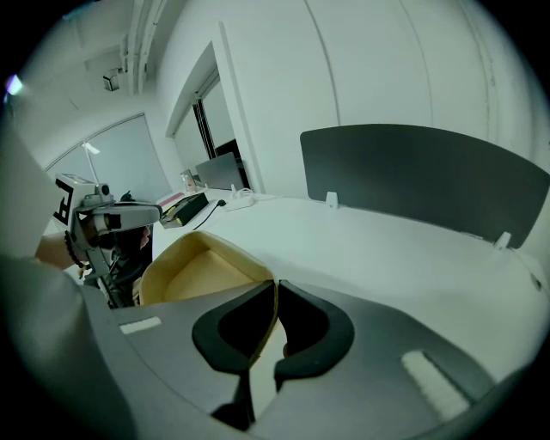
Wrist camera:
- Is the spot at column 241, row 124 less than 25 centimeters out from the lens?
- nope
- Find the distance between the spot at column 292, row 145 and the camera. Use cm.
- 52.4 centimeters
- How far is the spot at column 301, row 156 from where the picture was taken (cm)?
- 52.9 centimeters
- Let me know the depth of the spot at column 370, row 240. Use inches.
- 10.9 inches
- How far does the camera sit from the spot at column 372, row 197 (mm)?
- 325 millimeters
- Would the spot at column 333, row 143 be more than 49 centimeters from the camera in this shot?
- nope
